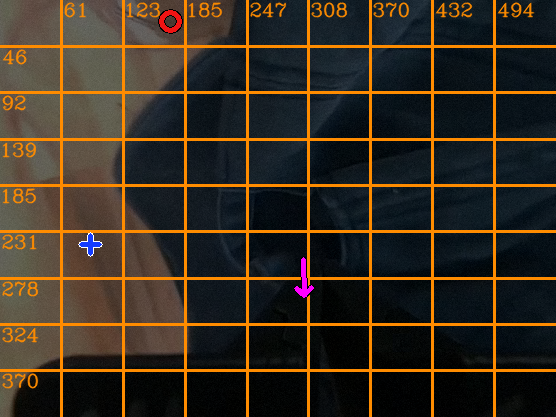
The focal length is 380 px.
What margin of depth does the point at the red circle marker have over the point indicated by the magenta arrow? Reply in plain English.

by 0.178 m

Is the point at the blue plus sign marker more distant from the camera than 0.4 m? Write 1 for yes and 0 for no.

0

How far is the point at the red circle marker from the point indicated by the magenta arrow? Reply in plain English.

Roughly 0.244 m in a straight line.

